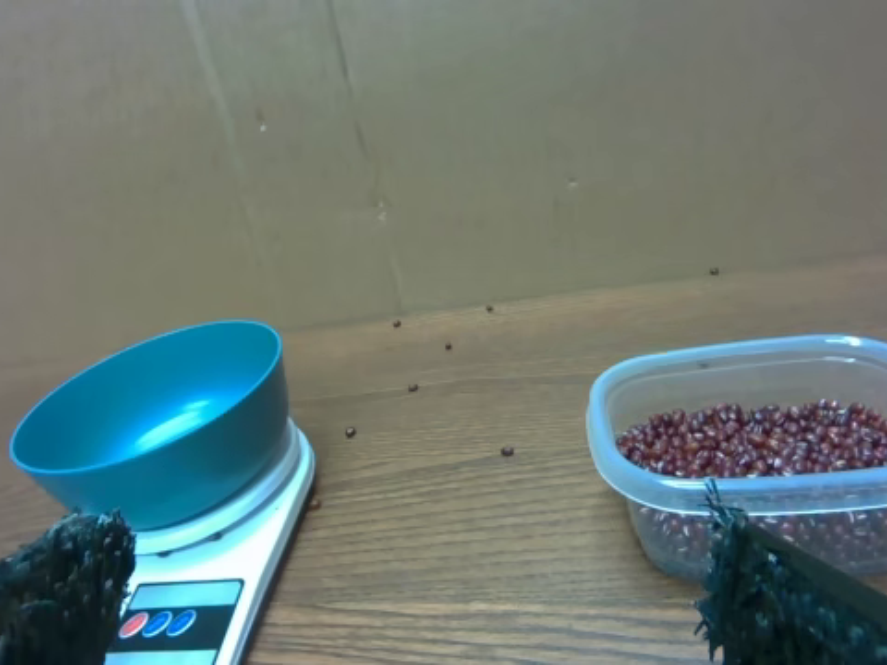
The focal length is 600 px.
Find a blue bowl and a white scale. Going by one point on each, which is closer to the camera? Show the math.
Blue bowl: at (194, 399), depth ≈ 45.6 cm
White scale: at (206, 560), depth ≈ 34.1 cm
Depths: 34.1 < 45.6
Closer to the camera: white scale
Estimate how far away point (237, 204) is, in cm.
63.4
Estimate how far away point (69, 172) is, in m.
0.649
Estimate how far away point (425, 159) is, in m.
0.582
